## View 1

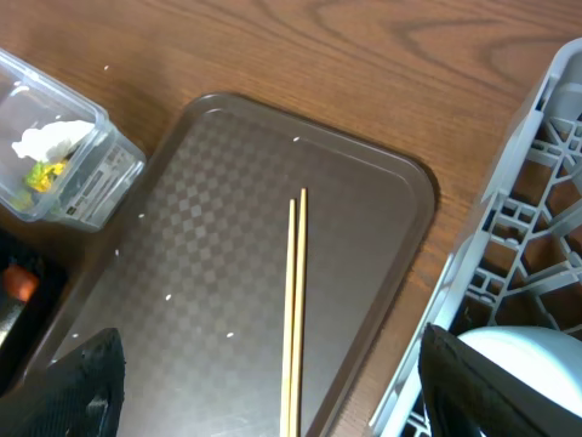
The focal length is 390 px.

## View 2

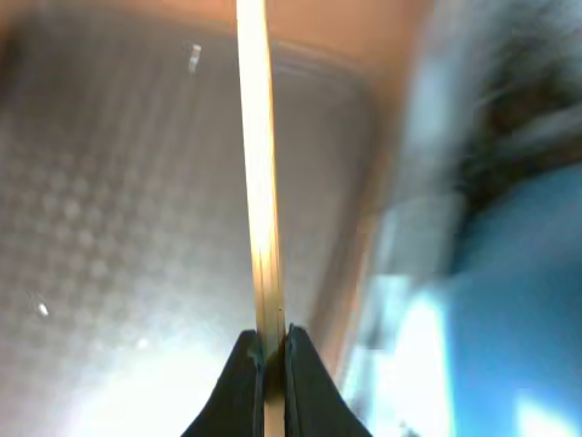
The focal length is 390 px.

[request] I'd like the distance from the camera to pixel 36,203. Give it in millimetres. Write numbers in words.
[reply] Two hundred eighty millimetres.
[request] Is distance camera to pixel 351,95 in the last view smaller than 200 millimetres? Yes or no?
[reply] No.
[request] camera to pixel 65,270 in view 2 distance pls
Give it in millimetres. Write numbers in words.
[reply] Two hundred seventy-five millimetres.
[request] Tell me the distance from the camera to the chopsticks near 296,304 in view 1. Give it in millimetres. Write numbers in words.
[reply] Three hundred seventy millimetres.
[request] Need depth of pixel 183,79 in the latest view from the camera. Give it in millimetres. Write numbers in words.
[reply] Two hundred eighty-seven millimetres.
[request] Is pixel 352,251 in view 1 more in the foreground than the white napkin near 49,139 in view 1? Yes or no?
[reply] Yes.
